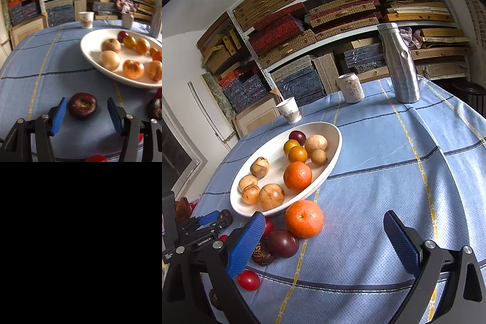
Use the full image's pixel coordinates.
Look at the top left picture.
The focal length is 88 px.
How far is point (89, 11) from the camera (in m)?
1.058
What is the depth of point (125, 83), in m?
0.126
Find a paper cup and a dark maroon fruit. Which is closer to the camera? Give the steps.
Paper cup: at (87, 19), depth ≈ 34.6 cm
Dark maroon fruit: at (82, 107), depth ≈ 10.8 cm
Comparison: 10.8 < 34.6
Closer: dark maroon fruit
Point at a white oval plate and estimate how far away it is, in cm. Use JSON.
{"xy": [138, 83], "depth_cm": 10.7}
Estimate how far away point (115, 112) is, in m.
0.084
